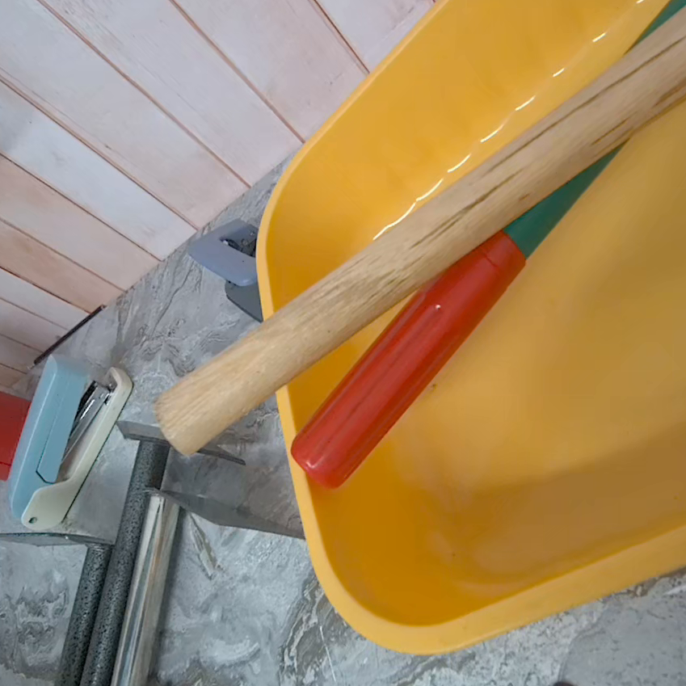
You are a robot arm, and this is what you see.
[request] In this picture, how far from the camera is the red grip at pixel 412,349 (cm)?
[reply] around 20.3 cm
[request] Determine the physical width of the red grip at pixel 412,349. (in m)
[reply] around 0.025 m
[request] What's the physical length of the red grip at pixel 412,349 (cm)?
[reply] around 11.2 cm
